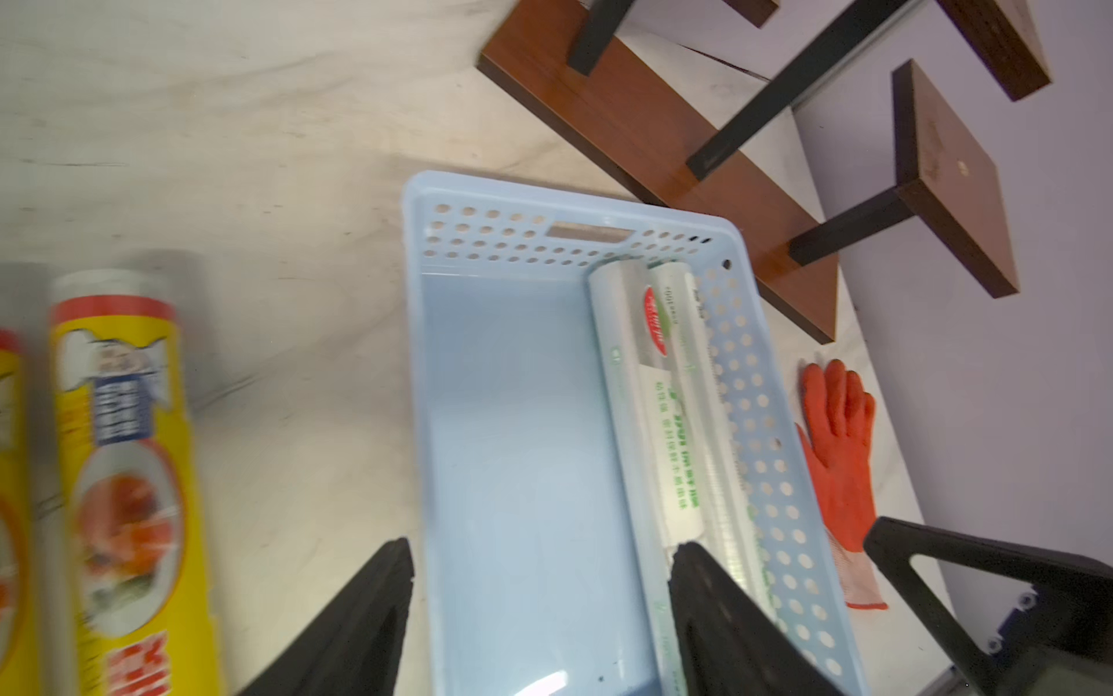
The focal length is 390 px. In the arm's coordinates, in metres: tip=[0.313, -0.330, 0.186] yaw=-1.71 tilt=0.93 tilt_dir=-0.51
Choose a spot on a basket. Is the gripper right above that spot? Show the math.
Basket: at (541, 240)
Going straight down, the gripper lands at: (428, 531)
Gap right in the picture ≈ 0.044 m
Gap up in the picture ≈ 0.166 m
Picture right, in the arm's axes = (cos(yaw), sin(yaw)) = (cos(-1.71), sin(-1.71)) = (-0.139, -0.990)
Picture up, in the arm's axes = (-sin(yaw), cos(yaw)) = (0.990, -0.139)
Move = gap right × picture right + gap up × picture up = 0.044 × (-0.139, -0.990) + 0.166 × (0.990, -0.139) = (0.158, -0.067) m
Target = tip + move = (0.313, -0.330) + (0.158, -0.067) = (0.471, -0.397) m
Distance to move = √(0.158² + (-0.067)²) = 0.172 m
Lined up (within 0.02 m)? 0.172 ≥ 0.02, so no
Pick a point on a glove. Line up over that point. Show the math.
Glove: at (838, 452)
Going straight down, the gripper lands at: (428, 531)
Gap right in the picture ≈ 0.410 m
Gap up in the picture ≈ 0.060 m
Picture right, in the arm's axes = (cos(yaw), sin(yaw)) = (cos(-1.71), sin(-1.71)) = (-0.139, -0.990)
Picture up, in the arm's axes = (-sin(yaw), cos(yaw)) = (0.990, -0.139)
Move = gap right × picture right + gap up × picture up = 0.410 × (-0.139, -0.990) + 0.060 × (0.990, -0.139) = (0.002, -0.414) m
Target = tip + move = (0.313, -0.330) + (0.002, -0.414) = (0.315, -0.744) m
Distance to move = √(0.002² + (-0.414)²) = 0.414 m
Lined up before the move (within 0.02 m)? 0.414 ≥ 0.02, so no
